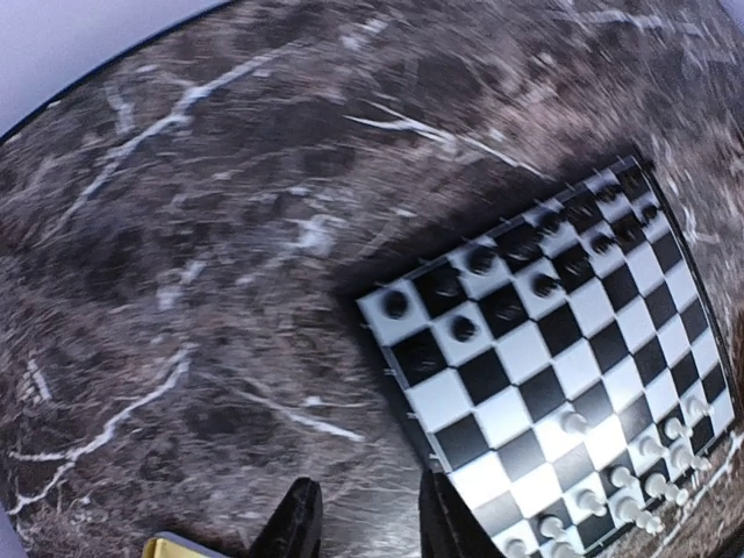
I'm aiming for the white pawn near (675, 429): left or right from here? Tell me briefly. Pretty sure it's right.
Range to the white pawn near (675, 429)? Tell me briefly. Maybe 0.230 m.
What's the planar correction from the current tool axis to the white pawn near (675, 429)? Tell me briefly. Move 0.243 m to the right and 0.113 m down.
